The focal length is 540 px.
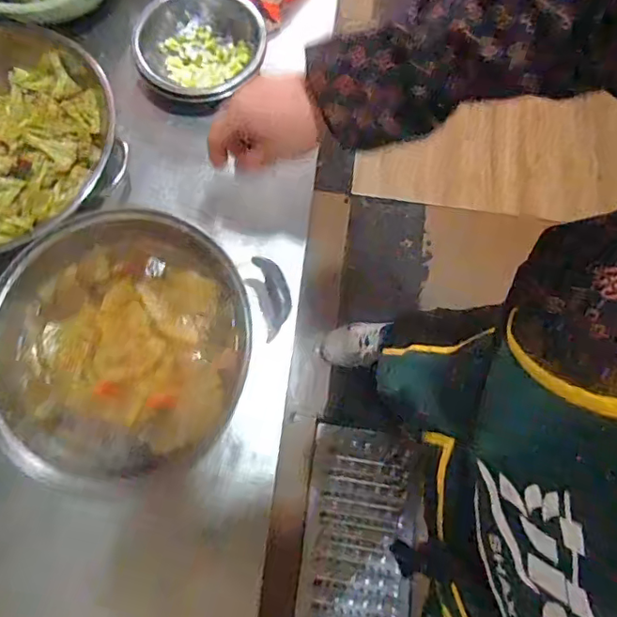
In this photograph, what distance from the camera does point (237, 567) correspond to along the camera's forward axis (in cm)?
140.0

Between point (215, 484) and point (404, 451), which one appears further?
point (404, 451)

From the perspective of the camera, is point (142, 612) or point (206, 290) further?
point (142, 612)

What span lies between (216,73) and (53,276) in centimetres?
32.2

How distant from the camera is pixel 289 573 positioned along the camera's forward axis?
1343 mm

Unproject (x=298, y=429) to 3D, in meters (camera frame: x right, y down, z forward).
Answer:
(-0.032, 0.291, 1.411)

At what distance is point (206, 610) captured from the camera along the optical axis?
136.8 centimetres

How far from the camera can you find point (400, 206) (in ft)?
4.962

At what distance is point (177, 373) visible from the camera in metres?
0.563

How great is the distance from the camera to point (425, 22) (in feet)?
1.184

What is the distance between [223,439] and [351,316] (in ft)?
2.774

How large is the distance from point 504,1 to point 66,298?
503 millimetres

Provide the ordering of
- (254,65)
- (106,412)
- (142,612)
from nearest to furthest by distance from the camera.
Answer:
(106,412) → (254,65) → (142,612)

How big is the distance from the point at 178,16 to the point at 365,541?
119.7cm

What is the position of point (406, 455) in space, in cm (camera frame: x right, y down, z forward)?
(23.1, 34.5, 139.9)

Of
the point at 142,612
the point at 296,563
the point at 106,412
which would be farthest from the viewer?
the point at 296,563

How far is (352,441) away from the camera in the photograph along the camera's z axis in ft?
4.626

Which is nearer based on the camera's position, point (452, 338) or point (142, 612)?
point (142, 612)

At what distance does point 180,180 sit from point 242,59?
0.588 ft

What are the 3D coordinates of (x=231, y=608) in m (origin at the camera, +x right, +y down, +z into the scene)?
(-0.187, 0.682, 1.367)

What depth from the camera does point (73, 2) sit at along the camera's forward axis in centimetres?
64.7

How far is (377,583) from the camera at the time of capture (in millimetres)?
1347

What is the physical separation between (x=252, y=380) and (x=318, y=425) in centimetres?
83.3
